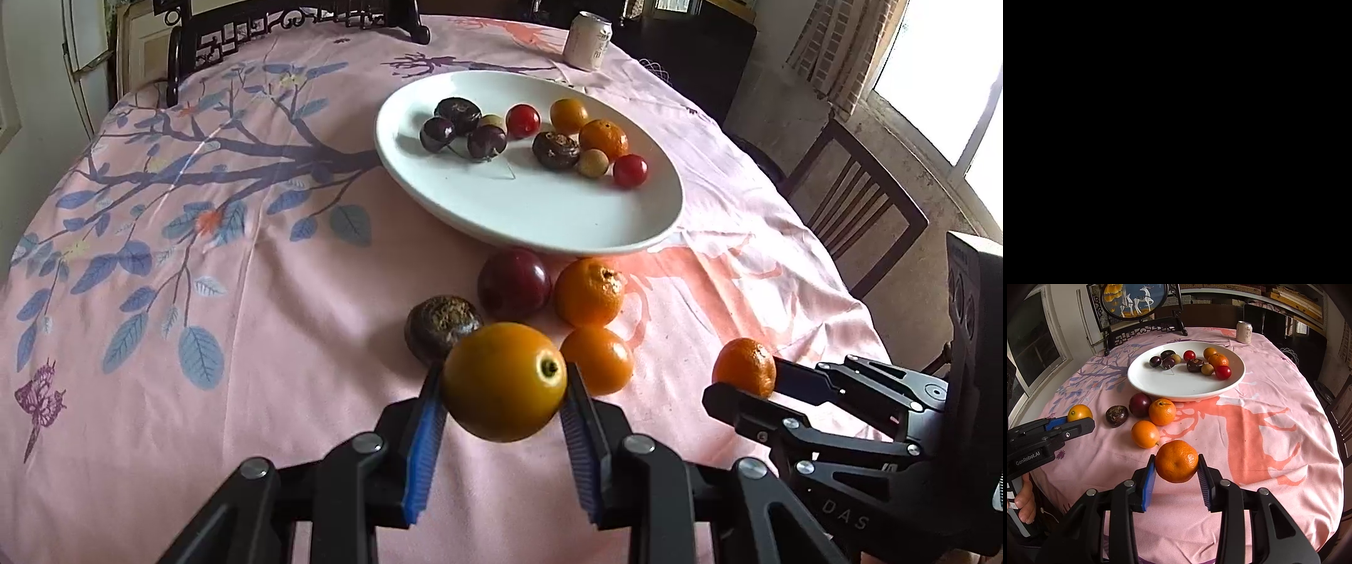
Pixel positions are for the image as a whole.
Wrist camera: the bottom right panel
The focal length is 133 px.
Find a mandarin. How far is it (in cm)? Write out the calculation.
Location: (1176, 460)
Edge pixels: (1154, 461), (1198, 461)
Size in pixels = 1198 - 1154 = 44 px
Actual size: about 3.6 cm
Depth = focal length * actual size / size in pixels = 133 * 3.6 / 44 = 10.9 cm
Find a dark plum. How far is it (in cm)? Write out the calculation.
Location: (1140, 401)
Edge pixels: (1136, 417), (1143, 392)
Size in pixels = sqrt((1143 - 1136)^2 + (417 - 392)^2) = 26 px
Actual size: about 4.0 cm
Depth = focal length * actual size / size in pixels = 133 * 4.0 / 26 = 20.5 cm
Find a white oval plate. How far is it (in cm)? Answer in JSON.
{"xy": [1185, 387], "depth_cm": 24.3}
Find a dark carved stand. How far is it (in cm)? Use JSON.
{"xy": [1144, 327], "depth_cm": 48.7}
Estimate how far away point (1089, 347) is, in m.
1.071
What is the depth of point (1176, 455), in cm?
10.3
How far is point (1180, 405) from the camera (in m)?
0.224
